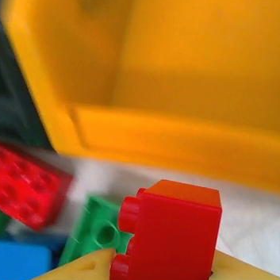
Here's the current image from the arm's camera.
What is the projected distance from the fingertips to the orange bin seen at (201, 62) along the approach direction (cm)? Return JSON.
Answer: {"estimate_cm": 10.2}
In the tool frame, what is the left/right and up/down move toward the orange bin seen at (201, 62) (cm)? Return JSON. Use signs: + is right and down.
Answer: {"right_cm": 2.5, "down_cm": -4.1}
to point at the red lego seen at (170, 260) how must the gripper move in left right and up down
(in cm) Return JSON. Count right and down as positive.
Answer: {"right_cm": 0.3, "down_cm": -1.7}
